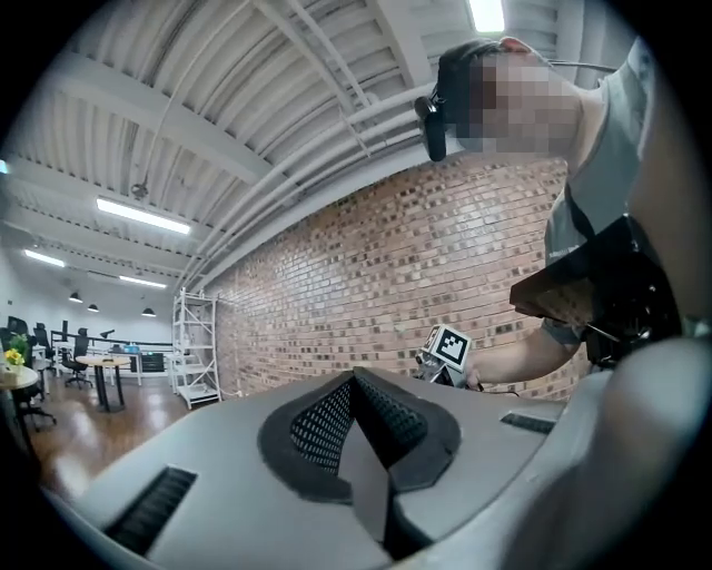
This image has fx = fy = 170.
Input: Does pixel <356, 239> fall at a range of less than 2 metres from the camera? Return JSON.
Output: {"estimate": true}
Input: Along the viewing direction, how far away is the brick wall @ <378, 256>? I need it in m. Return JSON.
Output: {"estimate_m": 1.24}
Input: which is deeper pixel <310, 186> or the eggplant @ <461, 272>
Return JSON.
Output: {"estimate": null}
